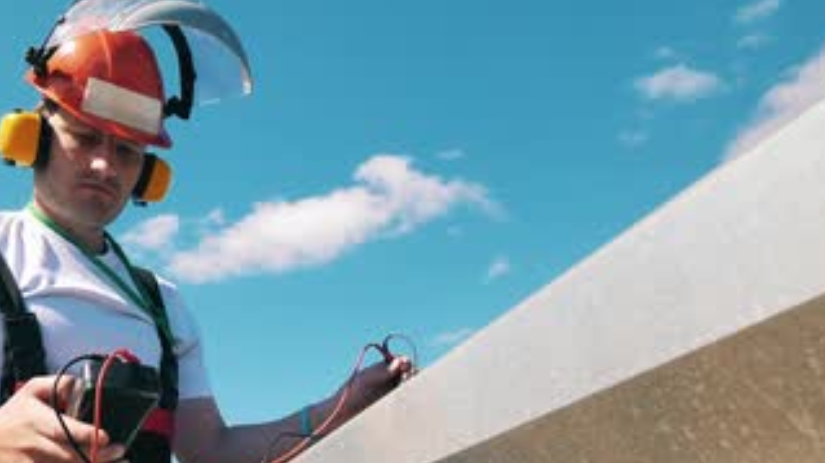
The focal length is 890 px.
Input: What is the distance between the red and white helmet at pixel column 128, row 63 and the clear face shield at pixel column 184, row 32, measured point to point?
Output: 0.3m
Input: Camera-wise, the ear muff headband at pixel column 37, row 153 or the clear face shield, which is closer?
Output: the ear muff headband
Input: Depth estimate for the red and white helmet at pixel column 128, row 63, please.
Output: 1.3m
